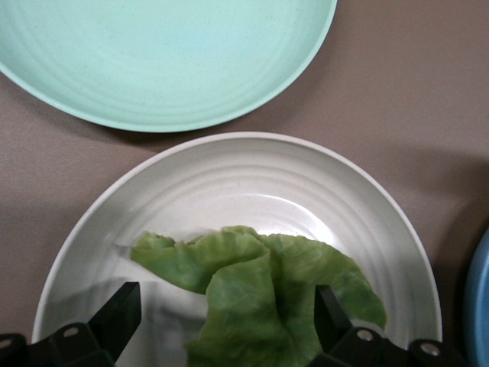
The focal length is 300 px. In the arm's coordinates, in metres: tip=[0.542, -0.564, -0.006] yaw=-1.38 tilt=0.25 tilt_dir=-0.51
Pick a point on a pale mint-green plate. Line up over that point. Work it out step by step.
Pale mint-green plate: pixel (167, 62)
Where the gripper would land: (228, 298)
Gap right in the image: about -0.033 m
Gap up in the image: about 0.132 m
Image right, in the arm's axes = (cos(yaw), sin(yaw)) = (cos(-1.38), sin(-1.38)) = (0.190, -0.982)
Image up, in the arm's axes = (-sin(yaw), cos(yaw)) = (0.982, 0.190)
Move = gap right * image right + gap up * image up = -0.033 * (0.190, -0.982) + 0.132 * (0.982, 0.190) = (0.123, 0.057) m
Target = tip + move = (0.542, -0.564) + (0.123, 0.057) = (0.665, -0.507) m
Length of the move = sqrt(0.123^2 + 0.057^2) = 0.136 m
Lined up before moving (within 0.02 m)? 0.136 >= 0.02, so no
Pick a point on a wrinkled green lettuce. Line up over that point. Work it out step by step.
Wrinkled green lettuce: pixel (264, 286)
Where the gripper would land: (228, 298)
Gap right in the image: about 0.015 m
Gap up in the image: about 0.011 m
Image right, in the arm's axes = (cos(yaw), sin(yaw)) = (cos(-1.38), sin(-1.38)) = (0.190, -0.982)
Image up, in the arm's axes = (-sin(yaw), cos(yaw)) = (0.982, 0.190)
Move = gap right * image right + gap up * image up = 0.015 * (0.190, -0.982) + 0.011 * (0.982, 0.190) = (0.014, -0.013) m
Target = tip + move = (0.542, -0.564) + (0.014, -0.013) = (0.556, -0.577) m
Length of the move = sqrt(0.014^2 + (-0.013)^2) = 0.019 m
Lined up before moving (within 0.02 m)? 0.019 < 0.02, so yes
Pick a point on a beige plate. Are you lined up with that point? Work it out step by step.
Beige plate: pixel (252, 172)
Where the gripper would land: (228, 298)
Gap right in the image: about 0.013 m
Gap up in the image: about 0.069 m
Image right, in the arm's axes = (cos(yaw), sin(yaw)) = (cos(-1.38), sin(-1.38)) = (0.190, -0.982)
Image up, in the arm's axes = (-sin(yaw), cos(yaw)) = (0.982, 0.190)
Move = gap right * image right + gap up * image up = 0.013 * (0.190, -0.982) + 0.069 * (0.982, 0.190) = (0.070, 0.000) m
Target = tip + move = (0.542, -0.564) + (0.070, 0.000) = (0.612, -0.564) m
Length of the move = sqrt(0.070^2 + 0.000^2) = 0.070 m
Lined up (within 0.02 m)? 0.070 >= 0.02, so no
